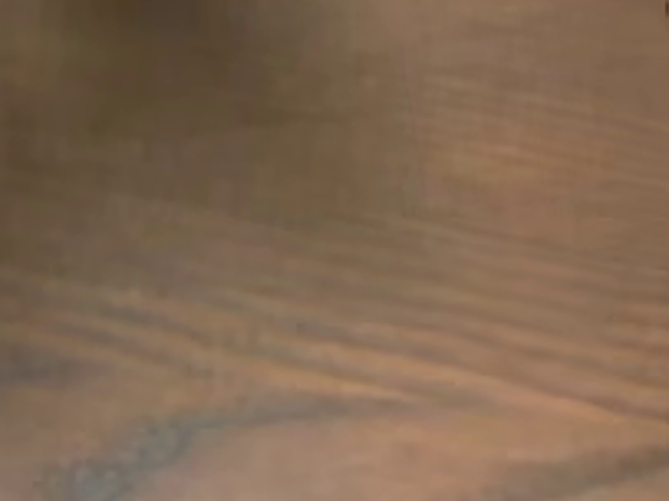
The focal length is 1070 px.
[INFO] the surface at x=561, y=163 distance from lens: 36.1cm.
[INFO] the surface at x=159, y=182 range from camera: 31.6cm.
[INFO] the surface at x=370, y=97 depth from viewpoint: 34.2cm.
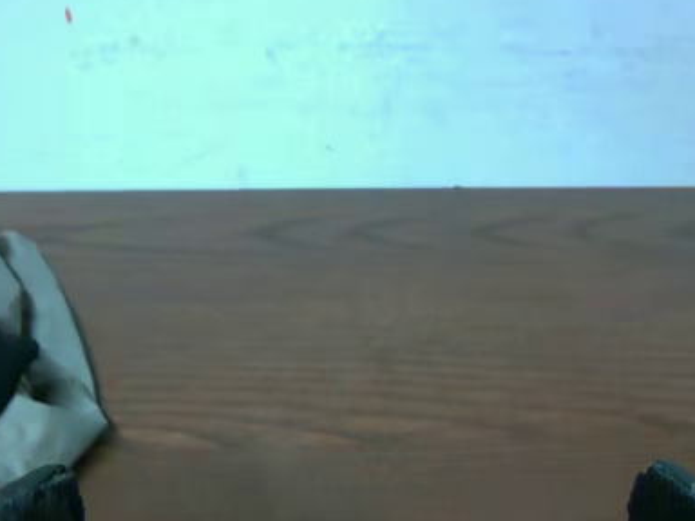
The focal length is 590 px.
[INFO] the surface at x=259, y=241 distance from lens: 52.0cm.
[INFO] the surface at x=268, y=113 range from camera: 58.0cm.
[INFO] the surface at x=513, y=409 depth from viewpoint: 34.2cm.
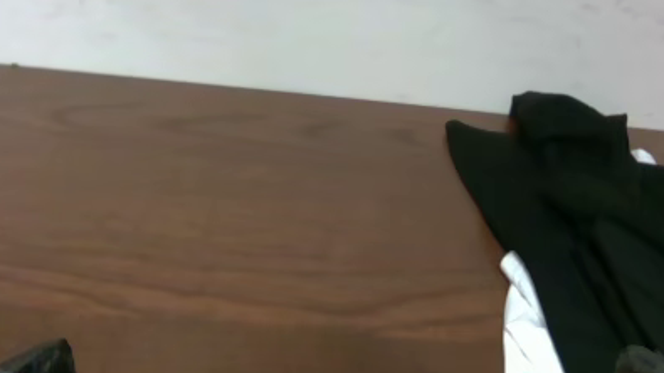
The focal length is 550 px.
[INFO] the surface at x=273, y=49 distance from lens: 58.7cm.
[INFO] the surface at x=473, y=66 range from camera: 59.2cm.
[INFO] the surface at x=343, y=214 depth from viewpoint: 42.8cm.
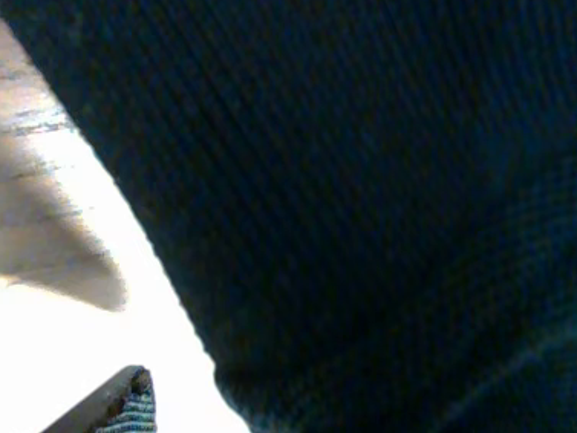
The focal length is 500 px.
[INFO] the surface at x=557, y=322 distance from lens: 7.7cm.
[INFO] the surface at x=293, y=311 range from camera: 7.4cm.
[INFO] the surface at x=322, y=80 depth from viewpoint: 6.4cm.
